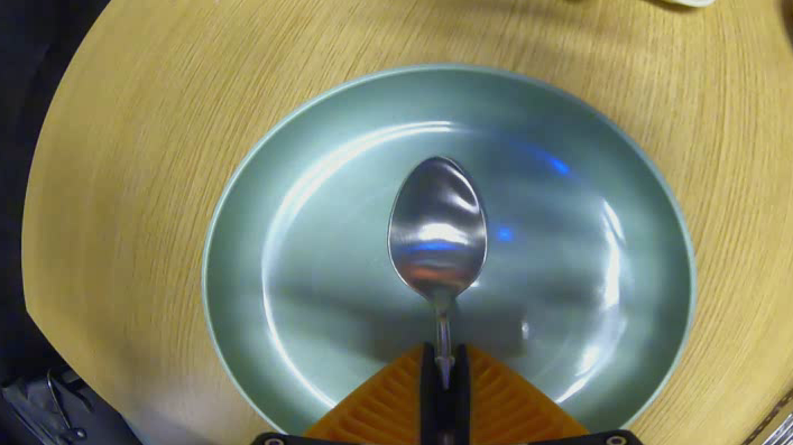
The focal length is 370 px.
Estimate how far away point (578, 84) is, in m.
0.17
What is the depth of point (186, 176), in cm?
17.4
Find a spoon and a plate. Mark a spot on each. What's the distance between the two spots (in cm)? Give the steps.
Spoon: pixel (440, 222), depth ≈ 14.3 cm
Plate: pixel (579, 300), depth ≈ 14.8 cm
Difference across the image ≈ 7.3 cm
Depth difference = 14.8 − 14.3 = 0.5 cm
Straight-line distance = √(difference across the image² + depth difference²) = √(7.3² + 0.5²) = 7.3 cm
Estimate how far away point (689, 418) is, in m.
0.14
